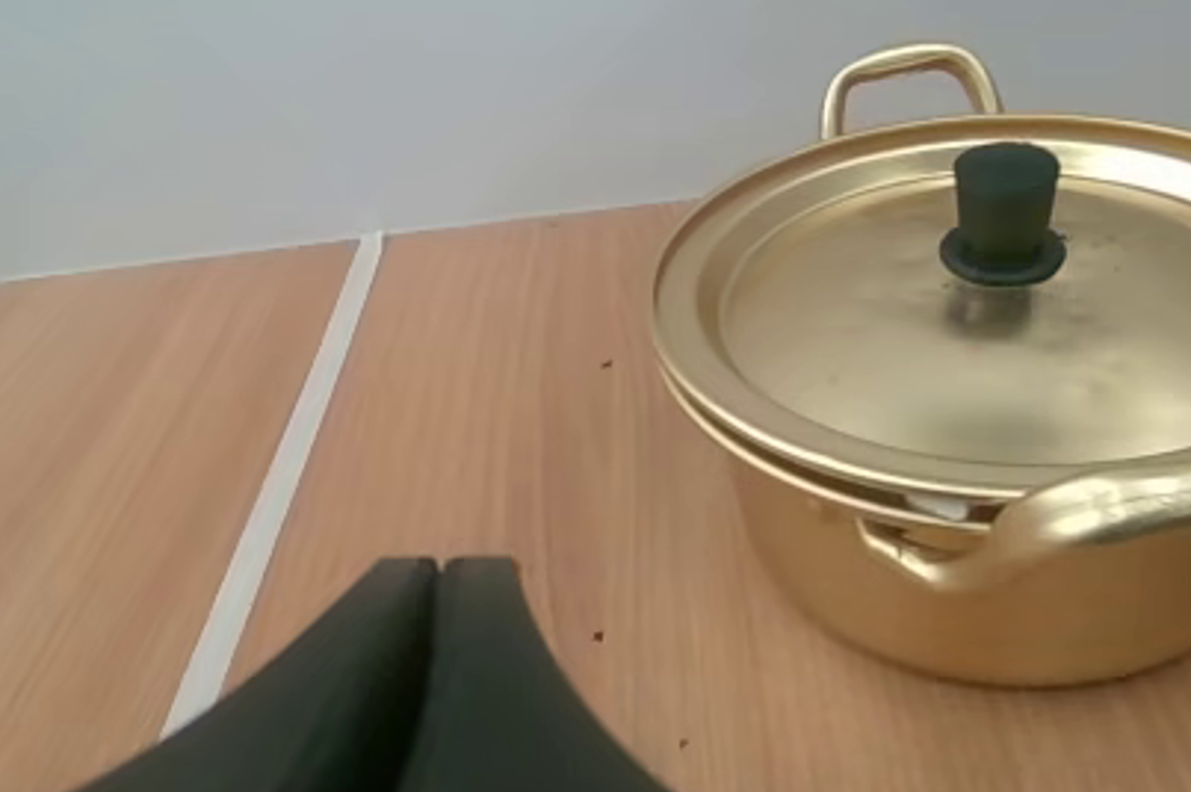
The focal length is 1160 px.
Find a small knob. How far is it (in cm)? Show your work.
Pixel: (1006, 205)
Endpoints: (1003, 143), (1003, 288)
Size in pixels = 288 - 143 = 145 px
Physical size ≈ 3.3 cm
Depth = focal length * physical size / size in pixels = 1160 * 3.3 / 145 = 26.4 cm
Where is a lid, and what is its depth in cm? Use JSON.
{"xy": [1165, 323], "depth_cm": 24.6}
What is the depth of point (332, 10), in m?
0.454
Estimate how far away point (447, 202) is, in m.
0.500
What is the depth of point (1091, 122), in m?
0.323
